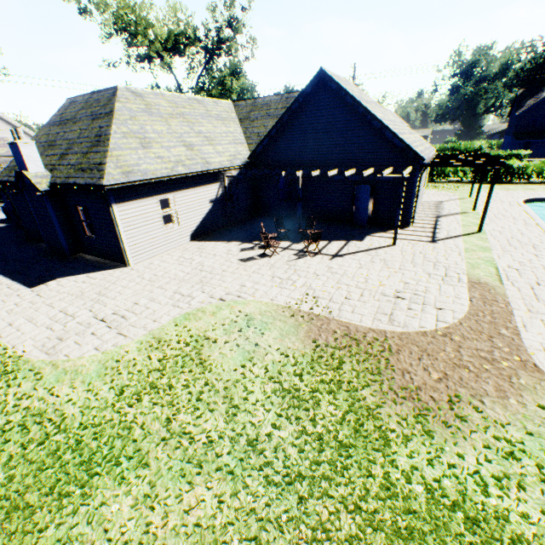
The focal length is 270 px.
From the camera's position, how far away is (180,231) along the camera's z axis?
14008mm

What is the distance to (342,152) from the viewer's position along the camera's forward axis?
1510 cm

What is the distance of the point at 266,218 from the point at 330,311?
11716 millimetres

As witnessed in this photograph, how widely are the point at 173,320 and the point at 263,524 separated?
5579 millimetres

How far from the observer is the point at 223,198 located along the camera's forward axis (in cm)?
1634

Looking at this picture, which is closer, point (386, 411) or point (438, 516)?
point (438, 516)

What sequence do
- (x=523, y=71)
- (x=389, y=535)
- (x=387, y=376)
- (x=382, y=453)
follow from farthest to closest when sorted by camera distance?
(x=523, y=71), (x=387, y=376), (x=382, y=453), (x=389, y=535)

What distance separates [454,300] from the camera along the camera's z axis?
8.18 m

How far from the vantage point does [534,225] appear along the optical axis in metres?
14.1

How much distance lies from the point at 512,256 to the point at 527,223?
582 centimetres

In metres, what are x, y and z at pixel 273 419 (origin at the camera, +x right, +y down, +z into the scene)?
(0.02, 2.64, 4.91)

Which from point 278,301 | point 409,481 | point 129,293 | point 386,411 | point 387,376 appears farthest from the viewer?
point 129,293

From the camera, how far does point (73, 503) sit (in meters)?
3.92

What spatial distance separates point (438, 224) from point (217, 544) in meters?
16.5

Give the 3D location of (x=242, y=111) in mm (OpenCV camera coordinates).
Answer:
(-2366, -12564, 21328)

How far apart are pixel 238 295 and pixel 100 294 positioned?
5.00 m

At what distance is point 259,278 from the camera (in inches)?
401

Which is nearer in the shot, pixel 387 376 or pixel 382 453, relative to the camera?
pixel 382 453

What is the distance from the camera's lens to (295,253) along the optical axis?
486 inches

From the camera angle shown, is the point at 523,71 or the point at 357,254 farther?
the point at 523,71

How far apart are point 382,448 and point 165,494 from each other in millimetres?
3364

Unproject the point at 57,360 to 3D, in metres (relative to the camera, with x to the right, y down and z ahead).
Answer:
(-5.28, 2.17, 6.70)

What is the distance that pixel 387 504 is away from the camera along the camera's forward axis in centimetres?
367
